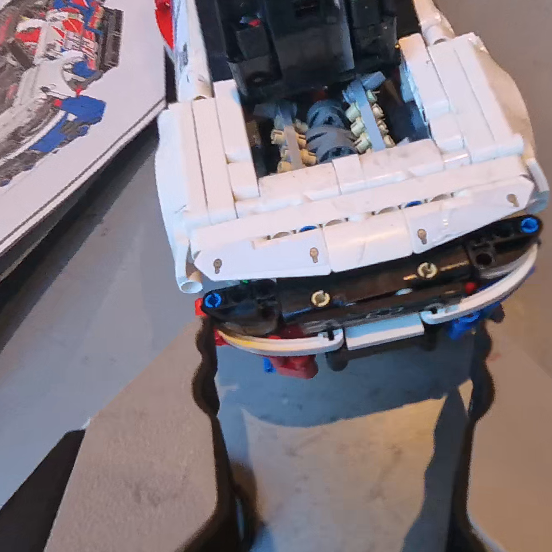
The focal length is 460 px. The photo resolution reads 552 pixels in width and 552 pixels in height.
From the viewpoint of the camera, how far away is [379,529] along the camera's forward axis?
154 millimetres

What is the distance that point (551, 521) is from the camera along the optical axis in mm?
60

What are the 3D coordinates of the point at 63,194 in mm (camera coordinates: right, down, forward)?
(-89, -31, 228)

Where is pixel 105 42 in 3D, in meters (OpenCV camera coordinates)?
(-0.087, -0.121, 0.299)

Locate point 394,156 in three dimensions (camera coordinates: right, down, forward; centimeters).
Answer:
(3.8, -3.5, 14.7)

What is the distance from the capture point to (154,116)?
0.835 ft

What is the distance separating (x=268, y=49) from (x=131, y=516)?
0.14m

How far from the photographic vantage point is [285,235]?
5.56 inches

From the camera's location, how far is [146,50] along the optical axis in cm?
29.0

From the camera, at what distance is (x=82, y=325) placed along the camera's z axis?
22.1 cm

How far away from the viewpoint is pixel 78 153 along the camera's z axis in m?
0.25

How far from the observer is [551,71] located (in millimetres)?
237

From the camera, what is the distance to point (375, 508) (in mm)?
158
